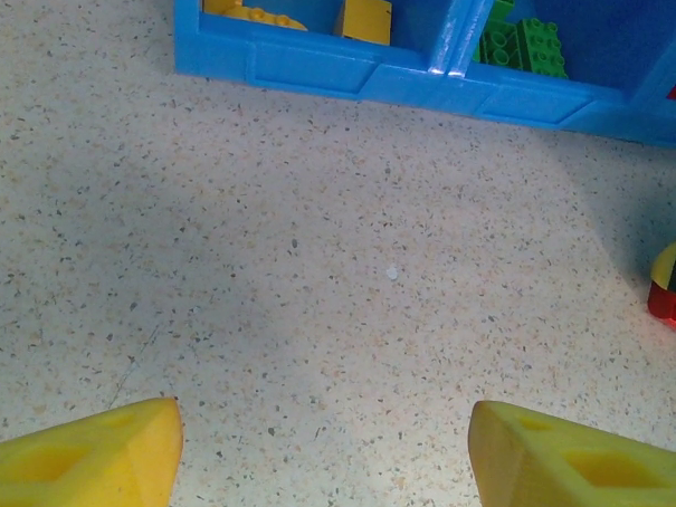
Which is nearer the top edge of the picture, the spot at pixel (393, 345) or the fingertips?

the spot at pixel (393, 345)

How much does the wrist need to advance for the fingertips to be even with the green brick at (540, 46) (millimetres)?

311

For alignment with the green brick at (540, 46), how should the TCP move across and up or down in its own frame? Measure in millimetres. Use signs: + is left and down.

[-165, -72]

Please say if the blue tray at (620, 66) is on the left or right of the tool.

right

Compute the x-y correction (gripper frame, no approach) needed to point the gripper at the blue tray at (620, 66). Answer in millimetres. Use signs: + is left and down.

[-201, -60]

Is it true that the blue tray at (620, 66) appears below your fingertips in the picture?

no

